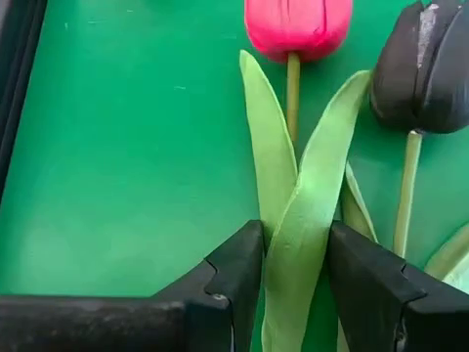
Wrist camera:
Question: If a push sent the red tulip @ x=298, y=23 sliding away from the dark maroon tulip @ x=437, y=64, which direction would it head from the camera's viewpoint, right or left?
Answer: left

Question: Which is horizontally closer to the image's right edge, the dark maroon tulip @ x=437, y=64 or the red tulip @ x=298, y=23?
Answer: the dark maroon tulip

